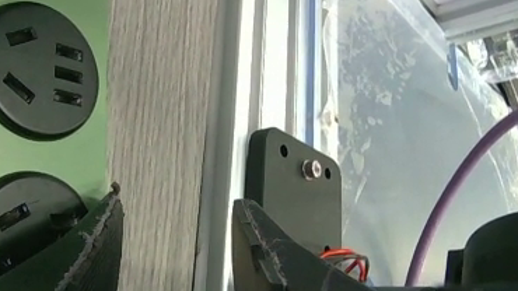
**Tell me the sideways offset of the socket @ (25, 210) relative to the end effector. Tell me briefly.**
0.036 meters to the left, approximately.

